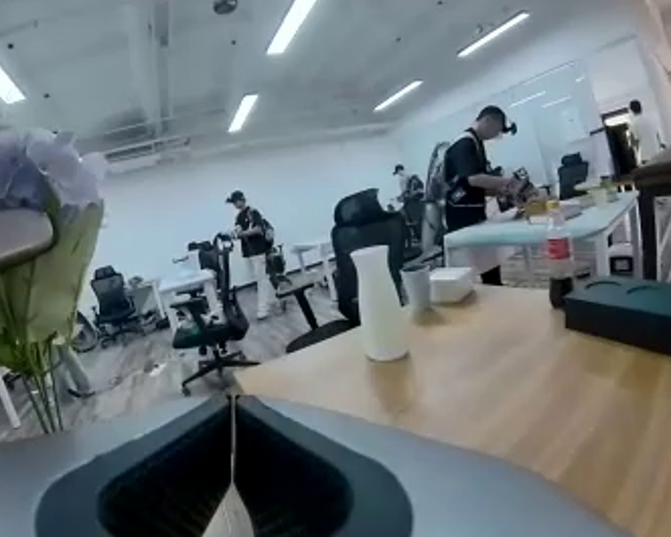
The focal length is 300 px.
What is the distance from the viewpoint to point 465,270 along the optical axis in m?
0.970

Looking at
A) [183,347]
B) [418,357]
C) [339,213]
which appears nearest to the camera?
[418,357]

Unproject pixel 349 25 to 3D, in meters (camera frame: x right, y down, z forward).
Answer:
(0.423, -3.477, 3.814)

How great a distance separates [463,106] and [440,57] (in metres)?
1.127

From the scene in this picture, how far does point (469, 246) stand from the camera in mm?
2036

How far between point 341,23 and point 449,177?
3214 millimetres

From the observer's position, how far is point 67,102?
256.0 centimetres

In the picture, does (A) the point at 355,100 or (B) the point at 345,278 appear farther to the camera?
(A) the point at 355,100

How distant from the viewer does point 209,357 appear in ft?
8.306

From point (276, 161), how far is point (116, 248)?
3.392 m

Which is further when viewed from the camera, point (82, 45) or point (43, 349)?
point (82, 45)

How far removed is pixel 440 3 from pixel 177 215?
5.472m

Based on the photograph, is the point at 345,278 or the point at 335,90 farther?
the point at 335,90

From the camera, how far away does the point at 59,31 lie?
1569 mm

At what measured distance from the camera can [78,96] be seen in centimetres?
257.7

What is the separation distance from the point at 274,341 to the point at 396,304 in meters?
2.557

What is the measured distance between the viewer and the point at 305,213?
19.058ft

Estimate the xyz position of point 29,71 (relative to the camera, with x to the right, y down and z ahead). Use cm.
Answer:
(-302.7, -210.4, 174.6)

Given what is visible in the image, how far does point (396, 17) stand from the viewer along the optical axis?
3.920m

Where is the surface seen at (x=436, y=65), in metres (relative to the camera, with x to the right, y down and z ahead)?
(2.175, -3.807, 5.429)

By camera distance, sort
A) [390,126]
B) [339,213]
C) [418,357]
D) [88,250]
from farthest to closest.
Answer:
[390,126] → [339,213] → [418,357] → [88,250]

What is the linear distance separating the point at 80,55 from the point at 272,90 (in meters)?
3.573

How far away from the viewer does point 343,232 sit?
1.762 m
